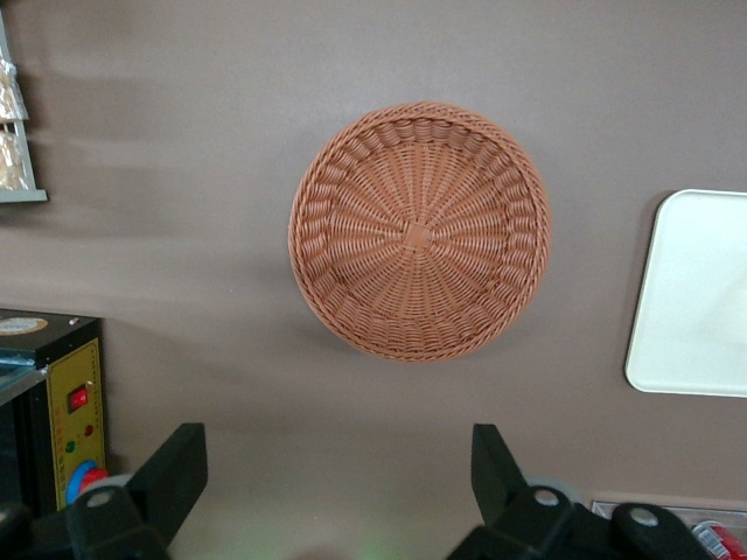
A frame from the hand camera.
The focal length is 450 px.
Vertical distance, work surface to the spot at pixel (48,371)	4 in
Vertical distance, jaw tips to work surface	16 in
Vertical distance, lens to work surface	22 in
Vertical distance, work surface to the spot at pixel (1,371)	5 in
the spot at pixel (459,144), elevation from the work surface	1 in
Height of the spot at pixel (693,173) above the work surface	0 in
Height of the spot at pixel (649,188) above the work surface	0 in
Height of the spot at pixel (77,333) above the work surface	2 in
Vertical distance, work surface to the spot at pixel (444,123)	2 in
